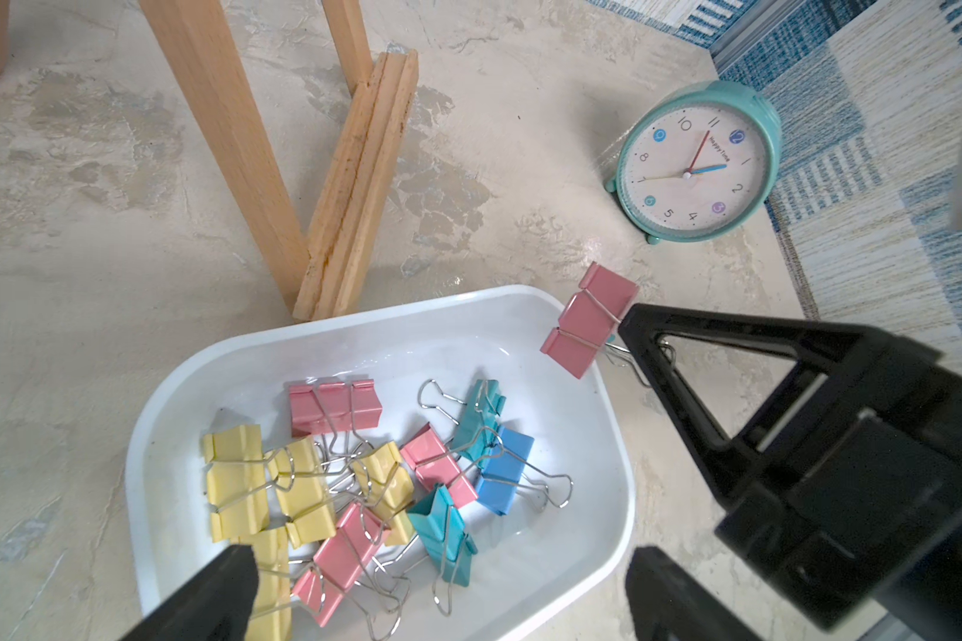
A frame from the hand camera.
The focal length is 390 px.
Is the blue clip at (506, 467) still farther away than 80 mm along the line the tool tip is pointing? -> Yes
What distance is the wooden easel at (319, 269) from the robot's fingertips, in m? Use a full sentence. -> The wooden easel at (319, 269) sits 0.158 m from the gripper's fingertips.
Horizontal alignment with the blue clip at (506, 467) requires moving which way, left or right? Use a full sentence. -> Measured against the claw, the blue clip at (506, 467) lies right.
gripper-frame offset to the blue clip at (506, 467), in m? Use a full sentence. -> Using the gripper's own axes, the move from the fingertips to the blue clip at (506, 467) is 0.039 m right, 0.100 m down and 0.136 m forward.
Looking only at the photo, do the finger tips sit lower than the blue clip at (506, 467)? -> Yes.
